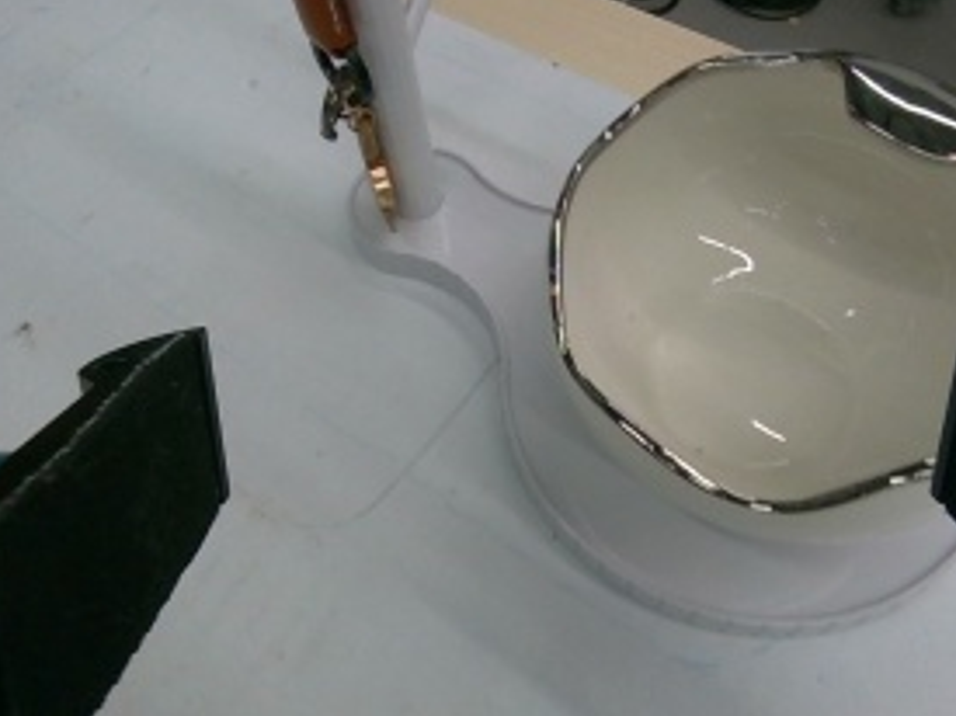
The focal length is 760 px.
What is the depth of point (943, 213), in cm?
19.7
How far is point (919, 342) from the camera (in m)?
0.216
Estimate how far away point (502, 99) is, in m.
0.357
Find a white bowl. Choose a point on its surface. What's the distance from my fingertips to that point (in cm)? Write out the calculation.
Where the fingertips would meet: pixel (556, 369), depth ~ 11.2 cm
White bowl: pixel (811, 217), depth ~ 23.8 cm
Ahead = object depth - fingertip depth = 23.8 - 11.2 = 12.6 cm
Right of the fingertips ~ 9.0 cm
Down from the fingertips ~ -4.1 cm
Straight-line distance = sqrt(ahead**2 + right**2 + down**2) = sqrt(12.6**2 + 9.0**2 + (-4.1)**2) = 16.0 cm
